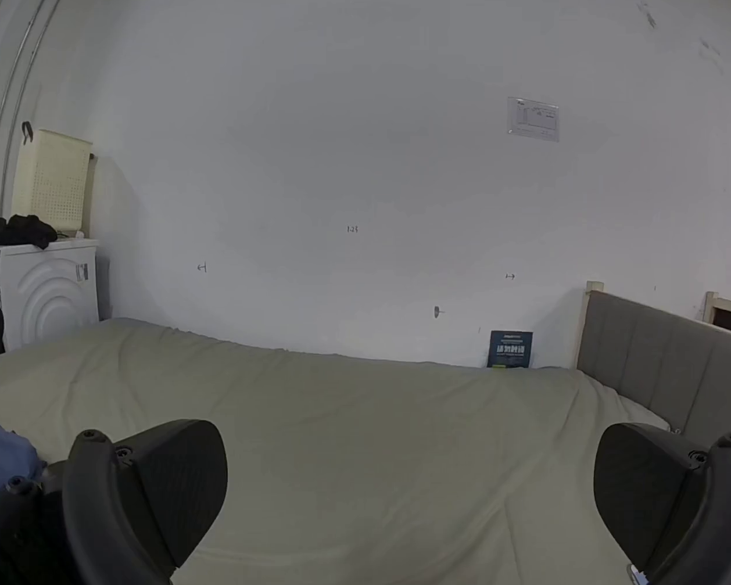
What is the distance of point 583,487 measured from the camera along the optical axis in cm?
46.5

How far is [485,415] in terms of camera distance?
786mm

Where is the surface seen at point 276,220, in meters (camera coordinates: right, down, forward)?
(-0.356, -0.277, 1.254)

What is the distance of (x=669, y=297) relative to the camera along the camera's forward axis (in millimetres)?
1088

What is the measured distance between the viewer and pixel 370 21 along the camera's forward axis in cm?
107.6

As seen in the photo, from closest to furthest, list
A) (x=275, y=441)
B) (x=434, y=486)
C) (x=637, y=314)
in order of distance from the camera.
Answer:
(x=434, y=486)
(x=275, y=441)
(x=637, y=314)

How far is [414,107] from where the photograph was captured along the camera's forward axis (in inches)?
44.13

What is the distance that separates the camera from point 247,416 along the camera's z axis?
0.733 meters

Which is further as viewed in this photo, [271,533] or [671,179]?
[671,179]

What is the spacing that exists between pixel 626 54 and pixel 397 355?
1759 millimetres

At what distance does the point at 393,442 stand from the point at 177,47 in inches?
75.77

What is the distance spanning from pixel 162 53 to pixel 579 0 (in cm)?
210.5

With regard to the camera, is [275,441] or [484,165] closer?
[275,441]

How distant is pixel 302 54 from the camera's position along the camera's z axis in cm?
113.7

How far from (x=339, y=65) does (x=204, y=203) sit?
79.8 centimetres

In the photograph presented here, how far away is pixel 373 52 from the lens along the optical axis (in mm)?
1101

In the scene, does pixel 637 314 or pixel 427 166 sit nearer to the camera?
pixel 637 314

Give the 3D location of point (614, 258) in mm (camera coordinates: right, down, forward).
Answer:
(1031, -129, 1101)

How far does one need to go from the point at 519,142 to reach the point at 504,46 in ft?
1.468

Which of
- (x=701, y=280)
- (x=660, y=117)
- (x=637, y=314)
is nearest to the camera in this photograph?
(x=637, y=314)

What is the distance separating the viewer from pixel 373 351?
4.209 feet

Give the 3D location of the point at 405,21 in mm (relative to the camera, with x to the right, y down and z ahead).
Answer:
(130, -1128, 1057)

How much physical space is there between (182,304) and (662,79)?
99.81 inches
